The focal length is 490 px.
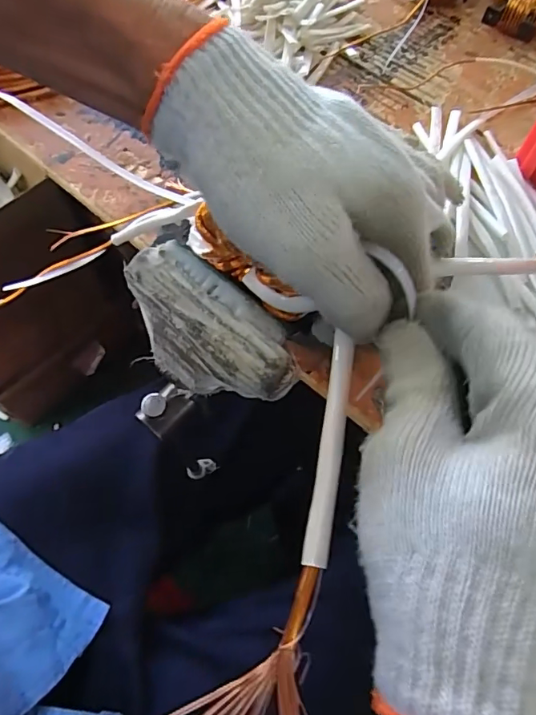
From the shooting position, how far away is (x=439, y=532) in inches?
5.70

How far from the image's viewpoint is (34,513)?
46.2 cm

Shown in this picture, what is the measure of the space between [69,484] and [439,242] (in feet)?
1.330

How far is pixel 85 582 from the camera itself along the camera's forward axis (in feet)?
1.452

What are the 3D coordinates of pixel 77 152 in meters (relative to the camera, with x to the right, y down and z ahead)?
(-0.184, -0.199, 0.466)

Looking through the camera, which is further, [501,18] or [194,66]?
[501,18]

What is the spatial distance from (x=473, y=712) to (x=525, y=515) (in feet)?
0.166

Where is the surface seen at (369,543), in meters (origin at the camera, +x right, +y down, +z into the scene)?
(0.033, 0.059, 0.160)

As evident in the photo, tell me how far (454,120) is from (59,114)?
409 millimetres

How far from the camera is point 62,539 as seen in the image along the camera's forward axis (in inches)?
18.02

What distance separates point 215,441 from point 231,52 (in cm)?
41.4

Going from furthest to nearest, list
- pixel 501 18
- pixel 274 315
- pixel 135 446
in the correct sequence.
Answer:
pixel 501 18
pixel 135 446
pixel 274 315

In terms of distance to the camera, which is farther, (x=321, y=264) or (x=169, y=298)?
(x=169, y=298)

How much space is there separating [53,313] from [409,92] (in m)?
0.763

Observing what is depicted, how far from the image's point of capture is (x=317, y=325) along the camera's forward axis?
0.781 ft

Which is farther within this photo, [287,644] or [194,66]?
[287,644]

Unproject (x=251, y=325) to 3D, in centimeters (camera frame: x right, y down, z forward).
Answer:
(-0.8, -1.6, 24.1)

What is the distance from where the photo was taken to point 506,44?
0.572m

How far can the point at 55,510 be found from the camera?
468 mm

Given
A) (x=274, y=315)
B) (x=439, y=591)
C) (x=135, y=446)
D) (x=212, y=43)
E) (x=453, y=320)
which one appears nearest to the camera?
(x=439, y=591)

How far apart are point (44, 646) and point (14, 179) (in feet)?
2.561

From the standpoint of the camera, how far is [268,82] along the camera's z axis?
0.551ft

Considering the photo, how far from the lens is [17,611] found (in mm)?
371
